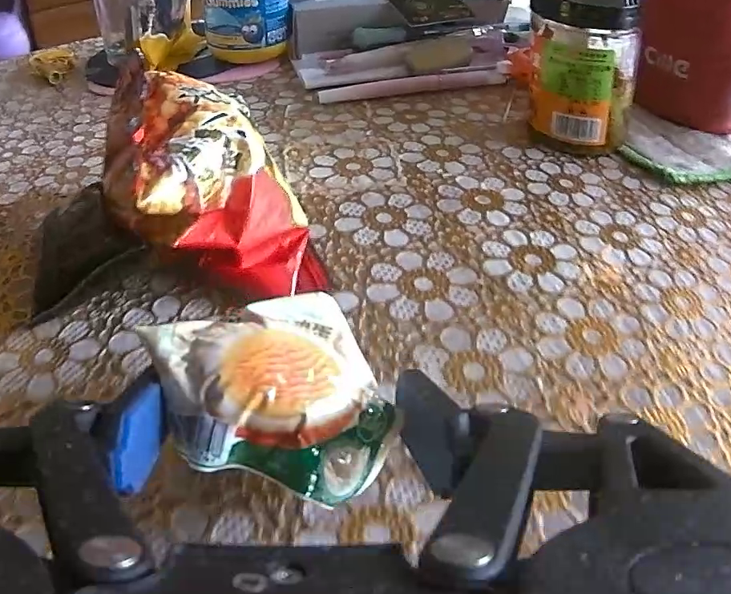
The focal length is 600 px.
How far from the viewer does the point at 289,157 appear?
295 mm

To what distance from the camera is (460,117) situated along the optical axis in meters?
0.331

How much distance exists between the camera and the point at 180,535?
0.148m

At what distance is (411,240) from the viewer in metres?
0.246

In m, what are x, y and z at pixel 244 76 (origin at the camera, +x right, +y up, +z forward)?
(-0.080, 0.147, 0.377)

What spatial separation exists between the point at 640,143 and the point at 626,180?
0.041m

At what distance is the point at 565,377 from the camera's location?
192 mm

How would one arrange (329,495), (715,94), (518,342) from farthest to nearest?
(715,94) > (518,342) > (329,495)

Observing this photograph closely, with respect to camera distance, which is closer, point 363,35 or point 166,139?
point 166,139

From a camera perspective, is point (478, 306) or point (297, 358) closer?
point (297, 358)

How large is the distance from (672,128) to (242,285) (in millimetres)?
273

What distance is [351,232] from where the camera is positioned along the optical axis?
0.249 m

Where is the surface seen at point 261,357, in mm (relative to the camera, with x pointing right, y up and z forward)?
(-22, -13, 124)

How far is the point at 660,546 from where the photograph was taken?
0.059 metres

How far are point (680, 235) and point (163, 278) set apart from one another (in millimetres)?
227

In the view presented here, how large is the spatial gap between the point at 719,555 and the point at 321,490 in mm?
85

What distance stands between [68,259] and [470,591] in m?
0.185

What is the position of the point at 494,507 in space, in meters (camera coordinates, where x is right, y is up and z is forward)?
(0.017, -0.026, 0.071)

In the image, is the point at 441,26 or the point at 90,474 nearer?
the point at 90,474

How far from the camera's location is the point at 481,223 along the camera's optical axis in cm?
25.5

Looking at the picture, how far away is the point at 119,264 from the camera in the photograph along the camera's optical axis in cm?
23.1

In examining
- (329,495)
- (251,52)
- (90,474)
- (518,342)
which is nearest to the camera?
(90,474)

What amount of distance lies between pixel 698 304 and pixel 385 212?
140mm
